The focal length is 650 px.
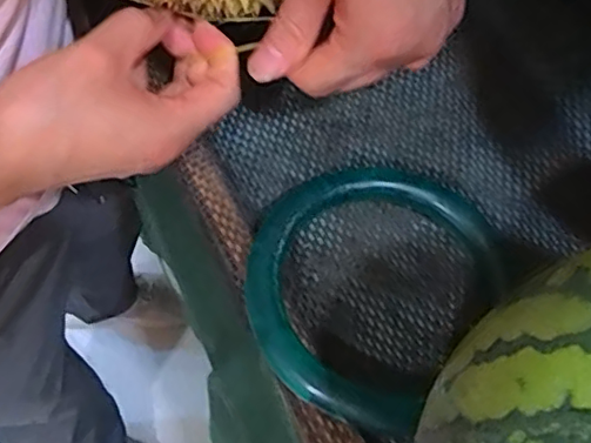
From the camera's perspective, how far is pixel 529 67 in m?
0.39

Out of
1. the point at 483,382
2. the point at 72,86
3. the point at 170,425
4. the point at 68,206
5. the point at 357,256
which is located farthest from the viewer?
the point at 170,425

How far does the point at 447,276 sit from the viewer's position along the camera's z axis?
0.37m

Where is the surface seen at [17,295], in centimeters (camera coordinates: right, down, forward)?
(-22.5, 6.0, 52.6)

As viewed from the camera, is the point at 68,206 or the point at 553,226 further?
the point at 68,206

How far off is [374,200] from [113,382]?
40.13 inches

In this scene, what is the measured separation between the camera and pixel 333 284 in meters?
0.36

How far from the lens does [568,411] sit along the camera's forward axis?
0.560 ft

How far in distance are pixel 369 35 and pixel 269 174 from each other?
12.9cm

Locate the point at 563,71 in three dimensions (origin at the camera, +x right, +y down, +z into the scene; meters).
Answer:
(0.155, -0.087, 0.378)

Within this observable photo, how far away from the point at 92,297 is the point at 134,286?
156 millimetres

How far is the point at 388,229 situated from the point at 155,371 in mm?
1016

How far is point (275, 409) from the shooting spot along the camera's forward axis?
0.38 metres

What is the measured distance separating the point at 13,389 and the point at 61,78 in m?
0.40

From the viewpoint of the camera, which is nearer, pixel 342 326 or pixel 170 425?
pixel 342 326

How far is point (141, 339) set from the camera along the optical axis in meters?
1.31

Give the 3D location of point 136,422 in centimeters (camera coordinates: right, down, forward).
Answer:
(-30.0, 38.0, 124.5)

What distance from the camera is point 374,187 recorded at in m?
0.37

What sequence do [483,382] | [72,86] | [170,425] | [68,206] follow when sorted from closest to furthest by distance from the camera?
[483,382] → [72,86] → [68,206] → [170,425]

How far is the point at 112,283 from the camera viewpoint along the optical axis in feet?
3.80

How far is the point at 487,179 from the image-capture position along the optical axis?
1.286 feet

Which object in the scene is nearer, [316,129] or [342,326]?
[342,326]

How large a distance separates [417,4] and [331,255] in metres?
0.15
